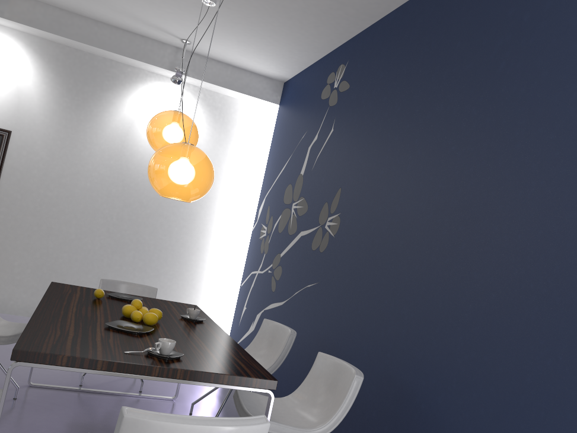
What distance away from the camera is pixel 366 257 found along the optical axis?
3.88 metres

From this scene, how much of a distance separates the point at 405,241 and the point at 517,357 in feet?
3.89

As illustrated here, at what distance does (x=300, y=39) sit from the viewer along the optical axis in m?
5.35

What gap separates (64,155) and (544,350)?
18.4ft

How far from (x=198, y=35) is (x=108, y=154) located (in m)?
1.82

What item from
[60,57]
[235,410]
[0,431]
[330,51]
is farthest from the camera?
[60,57]

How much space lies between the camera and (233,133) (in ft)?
22.7

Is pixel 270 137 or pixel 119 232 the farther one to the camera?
pixel 270 137

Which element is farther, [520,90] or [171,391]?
[171,391]

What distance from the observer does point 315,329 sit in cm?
440

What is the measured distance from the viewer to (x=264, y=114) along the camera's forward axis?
23.2 ft

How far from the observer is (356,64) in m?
4.81

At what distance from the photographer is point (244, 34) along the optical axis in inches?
218

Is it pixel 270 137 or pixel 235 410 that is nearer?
pixel 235 410

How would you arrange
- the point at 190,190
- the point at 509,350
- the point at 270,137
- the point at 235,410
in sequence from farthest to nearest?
the point at 270,137 > the point at 235,410 > the point at 190,190 > the point at 509,350

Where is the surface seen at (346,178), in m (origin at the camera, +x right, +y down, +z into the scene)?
(0.49, -0.32, 4.49)

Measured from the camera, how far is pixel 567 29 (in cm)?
255

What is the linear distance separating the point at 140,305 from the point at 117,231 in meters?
3.47

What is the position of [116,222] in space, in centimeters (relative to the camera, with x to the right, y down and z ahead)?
(-210, 7, 643)

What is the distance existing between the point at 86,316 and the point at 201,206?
3.90 meters

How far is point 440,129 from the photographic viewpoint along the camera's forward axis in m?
3.36

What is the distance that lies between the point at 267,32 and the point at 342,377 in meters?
3.67

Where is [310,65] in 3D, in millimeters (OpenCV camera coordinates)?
(251, -1724, 6019)
